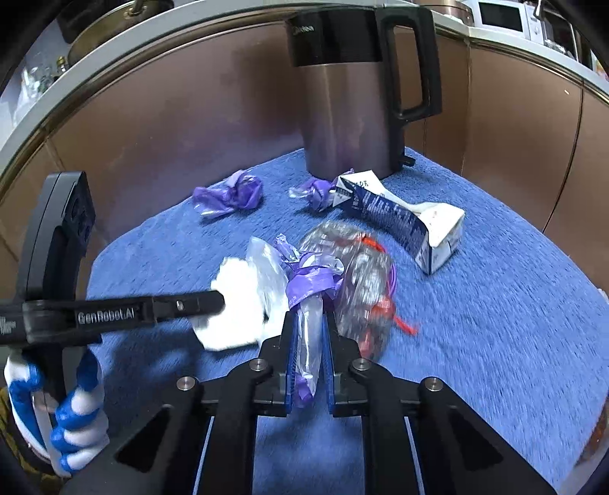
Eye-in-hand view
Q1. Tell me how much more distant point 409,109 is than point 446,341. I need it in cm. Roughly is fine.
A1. 8 cm

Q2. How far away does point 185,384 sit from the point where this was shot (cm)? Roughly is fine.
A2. 6 cm

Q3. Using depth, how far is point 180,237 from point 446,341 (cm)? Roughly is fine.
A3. 32 cm

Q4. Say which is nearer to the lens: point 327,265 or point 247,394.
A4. point 247,394

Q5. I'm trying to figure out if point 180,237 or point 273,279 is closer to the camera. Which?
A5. point 273,279

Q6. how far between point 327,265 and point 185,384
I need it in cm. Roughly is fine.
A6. 10 cm

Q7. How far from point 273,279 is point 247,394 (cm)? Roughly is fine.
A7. 9 cm

